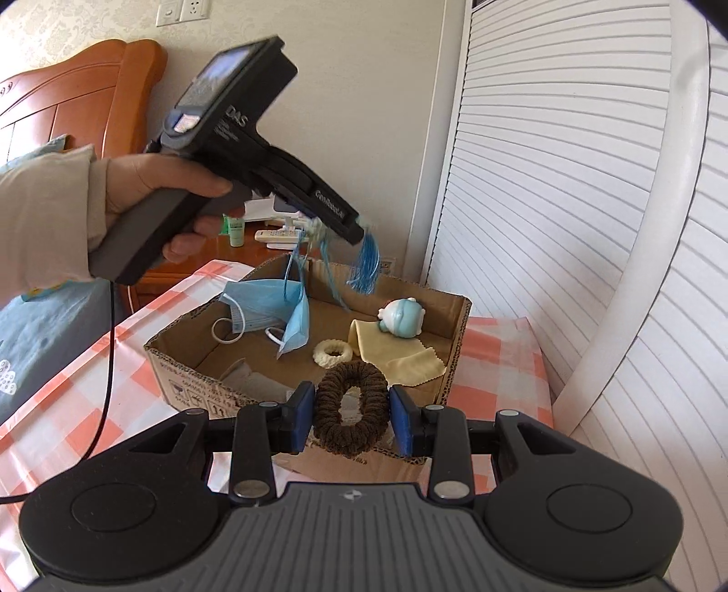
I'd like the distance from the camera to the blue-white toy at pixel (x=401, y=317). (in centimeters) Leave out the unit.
38.7
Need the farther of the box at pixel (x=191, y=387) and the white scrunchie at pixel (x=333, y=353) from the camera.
white scrunchie
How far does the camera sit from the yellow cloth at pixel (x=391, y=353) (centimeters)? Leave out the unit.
37.9
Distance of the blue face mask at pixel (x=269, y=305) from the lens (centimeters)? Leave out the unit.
37.4
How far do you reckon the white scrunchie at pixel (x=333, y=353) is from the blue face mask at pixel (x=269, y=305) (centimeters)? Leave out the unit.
9.0
